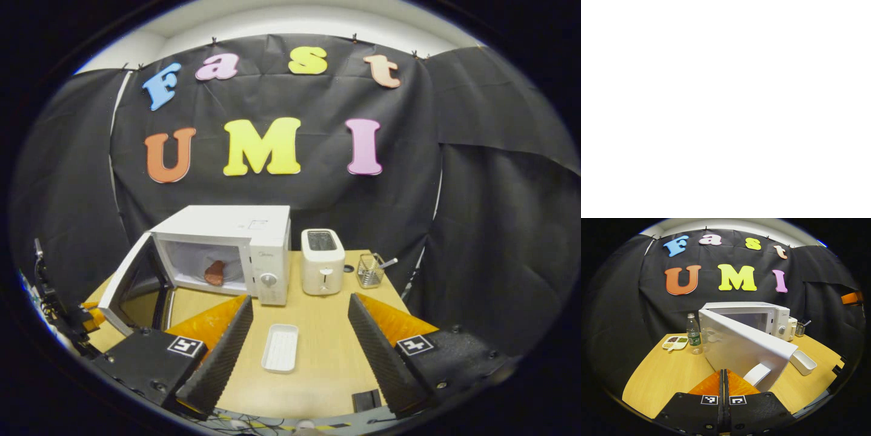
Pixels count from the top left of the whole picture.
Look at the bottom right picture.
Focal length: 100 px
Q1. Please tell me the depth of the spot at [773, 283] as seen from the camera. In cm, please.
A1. roughly 77.8 cm

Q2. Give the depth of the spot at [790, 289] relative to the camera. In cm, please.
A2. roughly 79.5 cm

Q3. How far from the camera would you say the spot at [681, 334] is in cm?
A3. roughly 64.2 cm

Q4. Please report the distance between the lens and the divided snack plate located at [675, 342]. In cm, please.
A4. roughly 51.7 cm

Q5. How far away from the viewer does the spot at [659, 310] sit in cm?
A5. roughly 62.3 cm

